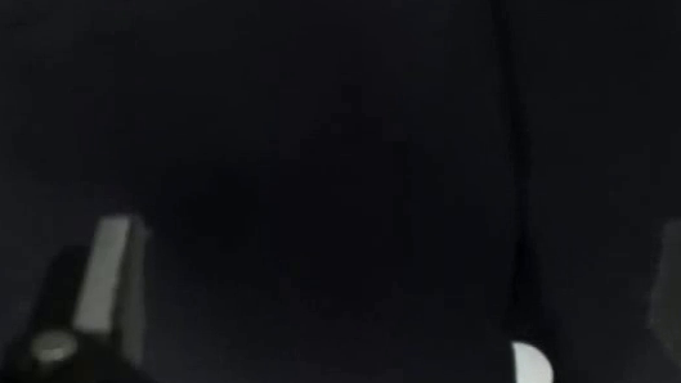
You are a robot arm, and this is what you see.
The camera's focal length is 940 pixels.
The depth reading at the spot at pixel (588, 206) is 0.18 m.
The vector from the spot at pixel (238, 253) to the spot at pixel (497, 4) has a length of 0.07 m.
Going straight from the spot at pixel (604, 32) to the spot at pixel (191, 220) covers 0.09 m.
